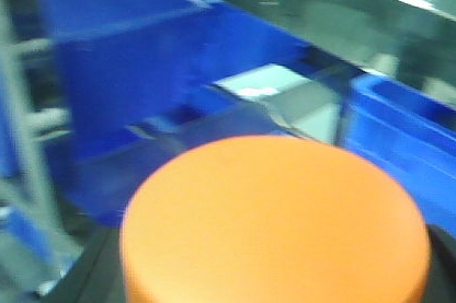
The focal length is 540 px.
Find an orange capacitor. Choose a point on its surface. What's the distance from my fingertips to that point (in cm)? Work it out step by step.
Where the fingertips would meet: at (270, 255), depth ≈ 12.0 cm
Orange capacitor: at (276, 253), depth ≈ 7.8 cm
Forward = object depth - fingertip depth = 7.8 - 12.0 = -4.2 cm
Right of the fingertips ≈ 0.1 cm
Down from the fingertips ≈ -1.1 cm
Distance = √(forward² + right² + down²) = √((-4.2)² + 0.1² + (-1.1)²) = 4.3 cm
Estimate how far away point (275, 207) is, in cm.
8.5
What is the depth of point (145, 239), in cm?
8.1
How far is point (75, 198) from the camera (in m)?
0.622
